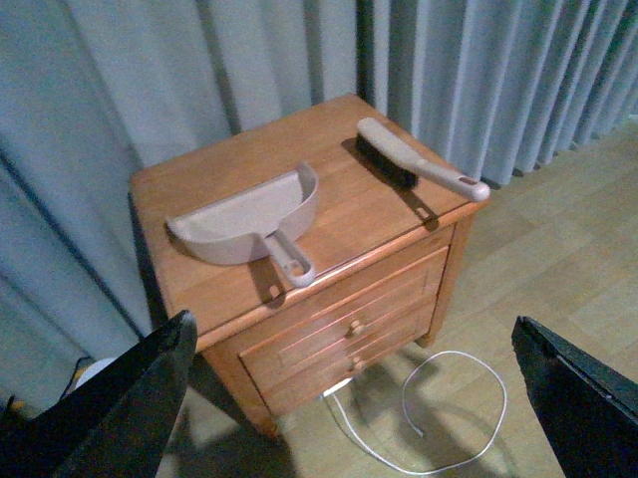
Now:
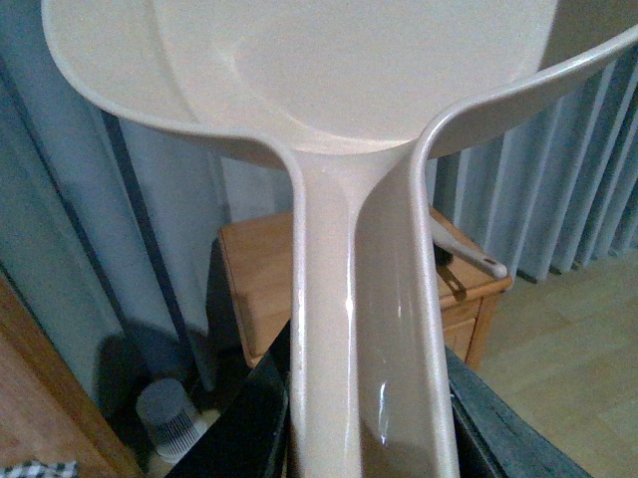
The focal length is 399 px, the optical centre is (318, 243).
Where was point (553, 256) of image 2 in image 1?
[516, 158]
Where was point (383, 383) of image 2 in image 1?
moved
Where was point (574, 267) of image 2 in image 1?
[537, 167]
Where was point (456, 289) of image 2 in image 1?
[425, 217]
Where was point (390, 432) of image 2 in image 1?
moved
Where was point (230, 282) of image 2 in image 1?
[149, 246]
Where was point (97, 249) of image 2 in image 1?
out of view
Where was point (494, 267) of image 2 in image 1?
[475, 188]
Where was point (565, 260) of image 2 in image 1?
[528, 160]
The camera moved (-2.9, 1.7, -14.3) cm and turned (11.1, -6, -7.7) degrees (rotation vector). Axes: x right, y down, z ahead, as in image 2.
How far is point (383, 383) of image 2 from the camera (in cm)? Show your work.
Match in image 1: it moved, so can't triangulate
Depth ≈ 8.0 cm
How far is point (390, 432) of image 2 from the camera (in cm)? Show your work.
Match in image 1: it moved, so can't triangulate
Depth ≈ 7.6 cm
